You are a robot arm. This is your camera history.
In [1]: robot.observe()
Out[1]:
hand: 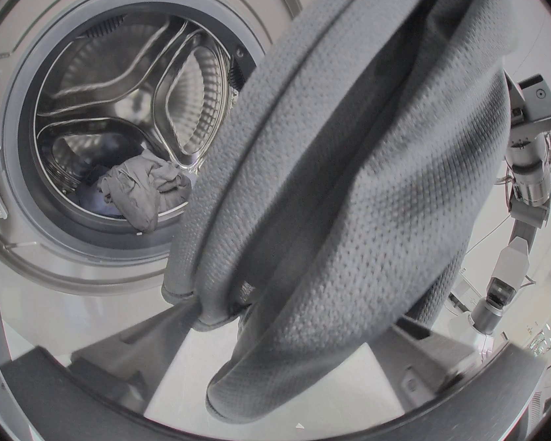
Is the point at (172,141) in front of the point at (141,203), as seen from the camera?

no

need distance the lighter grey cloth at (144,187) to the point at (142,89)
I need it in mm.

246

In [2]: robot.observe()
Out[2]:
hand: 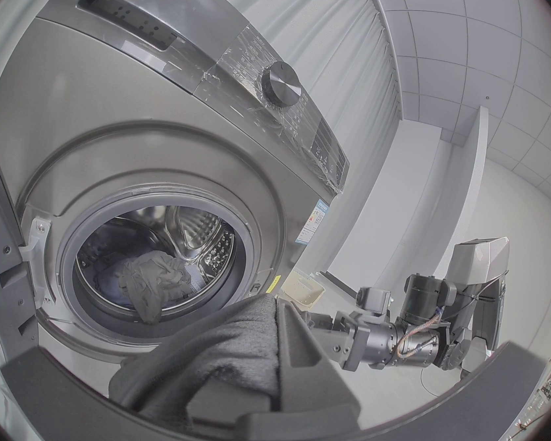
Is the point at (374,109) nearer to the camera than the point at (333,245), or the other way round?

point at (374,109)

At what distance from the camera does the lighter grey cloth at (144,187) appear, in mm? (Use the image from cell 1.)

223

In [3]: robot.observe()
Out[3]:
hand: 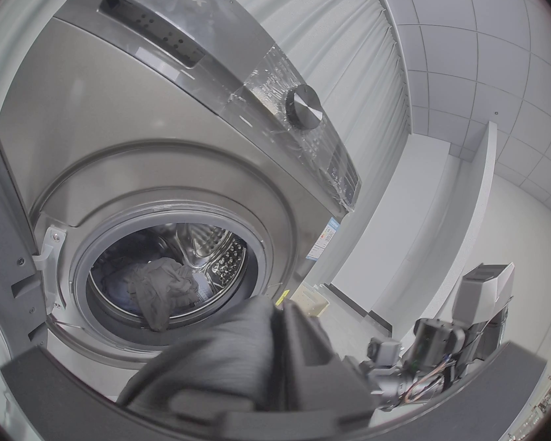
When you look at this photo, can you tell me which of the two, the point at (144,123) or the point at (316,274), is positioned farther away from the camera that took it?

point at (316,274)

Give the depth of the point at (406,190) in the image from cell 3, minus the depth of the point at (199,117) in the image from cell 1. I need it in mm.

1678

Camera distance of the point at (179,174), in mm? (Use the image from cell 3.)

164

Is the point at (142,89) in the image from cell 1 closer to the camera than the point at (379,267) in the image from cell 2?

yes

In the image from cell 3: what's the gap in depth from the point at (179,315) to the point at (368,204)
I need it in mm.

1677

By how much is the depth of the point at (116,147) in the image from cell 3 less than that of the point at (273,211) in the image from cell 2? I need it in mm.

195

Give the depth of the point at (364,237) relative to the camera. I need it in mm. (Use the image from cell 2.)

2259

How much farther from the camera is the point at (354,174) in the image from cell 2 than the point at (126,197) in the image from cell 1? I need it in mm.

1500

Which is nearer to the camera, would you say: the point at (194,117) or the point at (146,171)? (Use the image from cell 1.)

point at (146,171)

